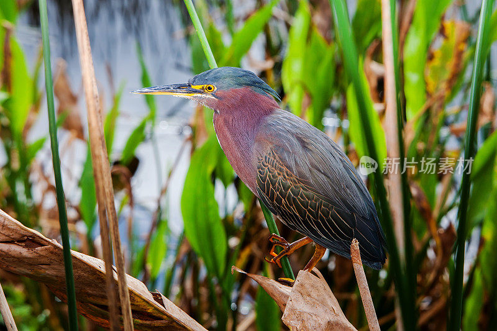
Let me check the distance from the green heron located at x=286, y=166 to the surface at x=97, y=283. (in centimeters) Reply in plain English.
Approximately 19.0 centimetres.

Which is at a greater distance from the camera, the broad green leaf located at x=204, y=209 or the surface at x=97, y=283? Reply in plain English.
The more distant is the broad green leaf located at x=204, y=209.

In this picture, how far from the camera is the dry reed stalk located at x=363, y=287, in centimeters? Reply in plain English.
Roughly 46.9 centimetres from the viewpoint.

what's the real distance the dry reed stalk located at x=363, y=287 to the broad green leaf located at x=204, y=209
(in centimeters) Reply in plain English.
~29.6 centimetres

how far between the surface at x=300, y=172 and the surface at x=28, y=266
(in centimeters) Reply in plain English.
Somewhere around 23.7 centimetres.

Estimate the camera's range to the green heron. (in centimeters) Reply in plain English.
It's 49.0 centimetres away.

